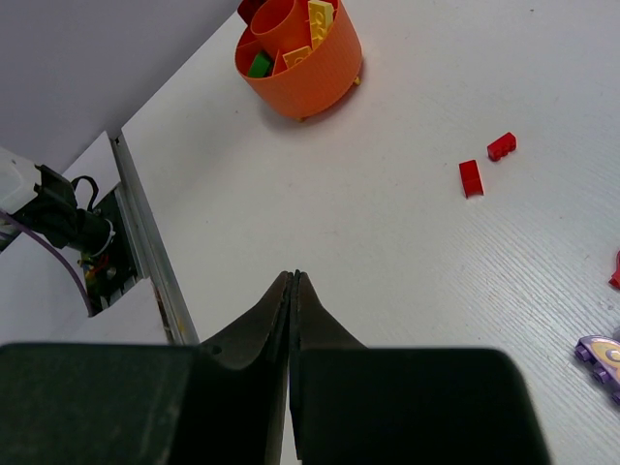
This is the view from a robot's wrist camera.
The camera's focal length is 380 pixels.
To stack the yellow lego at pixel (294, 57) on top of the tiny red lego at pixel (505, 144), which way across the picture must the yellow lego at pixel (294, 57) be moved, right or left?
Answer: right
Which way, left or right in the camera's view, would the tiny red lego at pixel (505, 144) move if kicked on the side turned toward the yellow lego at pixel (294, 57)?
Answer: right
